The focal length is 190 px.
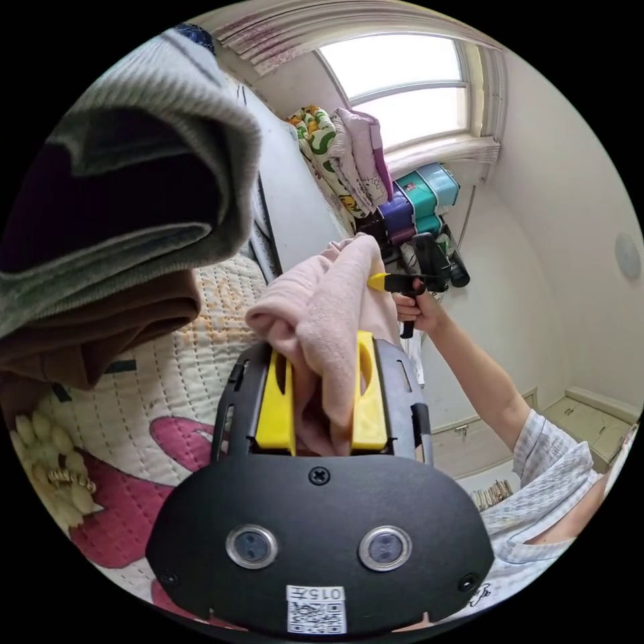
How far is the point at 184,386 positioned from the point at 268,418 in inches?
3.22

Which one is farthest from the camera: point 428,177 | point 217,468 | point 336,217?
point 428,177

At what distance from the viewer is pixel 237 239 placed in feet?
0.285

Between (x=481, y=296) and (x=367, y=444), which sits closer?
(x=367, y=444)

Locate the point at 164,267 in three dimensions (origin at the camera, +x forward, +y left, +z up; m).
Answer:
(0.070, 0.078, 0.030)

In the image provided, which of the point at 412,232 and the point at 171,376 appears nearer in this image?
the point at 171,376

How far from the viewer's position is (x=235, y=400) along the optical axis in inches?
2.90

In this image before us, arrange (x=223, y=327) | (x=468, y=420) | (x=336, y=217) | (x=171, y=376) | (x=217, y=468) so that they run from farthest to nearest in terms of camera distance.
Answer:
(x=468, y=420) → (x=336, y=217) → (x=223, y=327) → (x=171, y=376) → (x=217, y=468)

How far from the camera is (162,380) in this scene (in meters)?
0.092

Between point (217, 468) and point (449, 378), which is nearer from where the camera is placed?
point (217, 468)

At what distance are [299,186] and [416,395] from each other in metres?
0.603

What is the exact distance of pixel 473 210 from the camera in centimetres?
200.2

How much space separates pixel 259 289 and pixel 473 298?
297.9 cm

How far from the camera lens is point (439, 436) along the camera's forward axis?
2195mm

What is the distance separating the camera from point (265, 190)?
256 millimetres

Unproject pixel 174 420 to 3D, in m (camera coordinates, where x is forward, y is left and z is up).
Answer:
(0.087, 0.093, -0.057)

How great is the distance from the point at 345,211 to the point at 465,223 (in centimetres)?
211.9

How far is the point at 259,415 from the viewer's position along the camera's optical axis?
0.229 ft

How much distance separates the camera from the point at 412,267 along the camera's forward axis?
2347mm

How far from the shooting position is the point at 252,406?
0.234 feet

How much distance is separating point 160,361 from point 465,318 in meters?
3.007

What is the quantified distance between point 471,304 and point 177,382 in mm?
3050

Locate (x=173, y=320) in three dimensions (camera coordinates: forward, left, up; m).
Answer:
(0.097, 0.095, 0.005)
